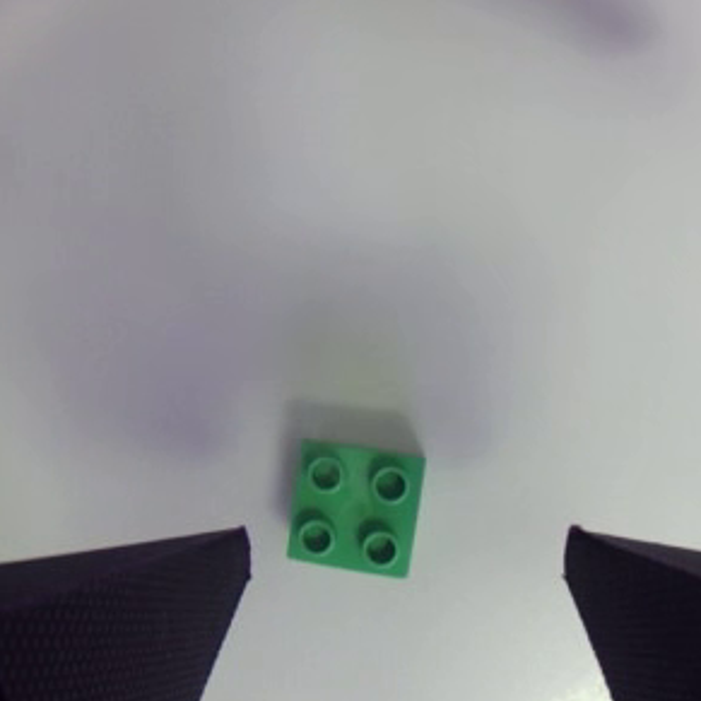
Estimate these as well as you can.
1. How much jaw opening does the green brick at pixel (357, 485) require? Give it in millimetres.
31 millimeters.
